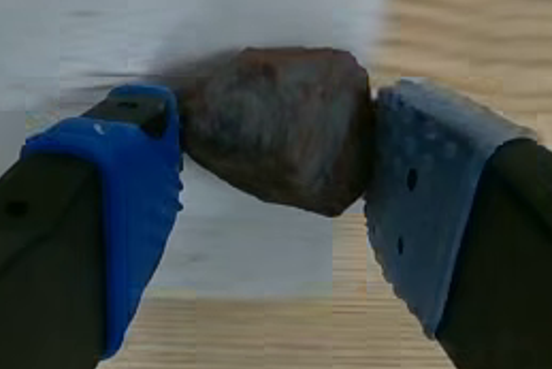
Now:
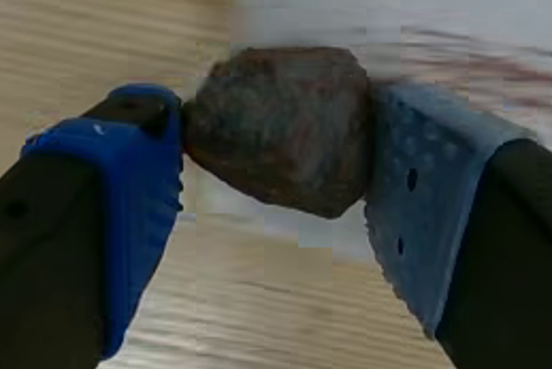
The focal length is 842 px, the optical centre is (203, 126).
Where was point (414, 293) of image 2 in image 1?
on the gripper
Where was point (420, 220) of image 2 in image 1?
on the gripper
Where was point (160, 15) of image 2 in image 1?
out of view
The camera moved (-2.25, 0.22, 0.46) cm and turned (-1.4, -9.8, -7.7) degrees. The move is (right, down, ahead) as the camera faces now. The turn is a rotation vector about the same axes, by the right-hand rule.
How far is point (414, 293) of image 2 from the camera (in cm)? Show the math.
Match in image 1: it moves with the camera, so can't triangulate
Depth by eye ~ 13.2 cm
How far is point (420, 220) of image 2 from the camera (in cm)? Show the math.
Match in image 1: it moves with the camera, so can't triangulate
Depth by eye ~ 12.7 cm
